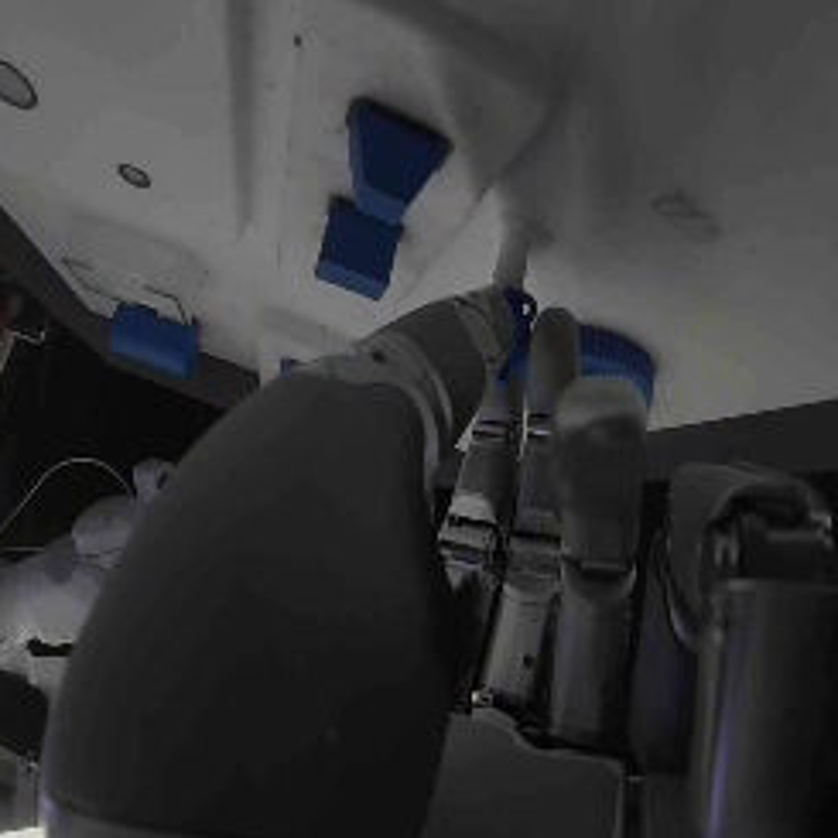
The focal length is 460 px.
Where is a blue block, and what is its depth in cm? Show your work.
Pixel: (391, 159)
Edge pixels: (359, 211), (406, 116)
Size in the image = sqrt((406 - 359)^2 + (211 - 116)^2) = 106 px
Physical size: about 2.1 cm
Distance from the camera = focal length * physical size / size in the image = 460 * 2.1 / 106 = 9.1 cm
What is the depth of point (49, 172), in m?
0.15
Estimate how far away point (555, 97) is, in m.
0.09
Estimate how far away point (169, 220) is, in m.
0.18
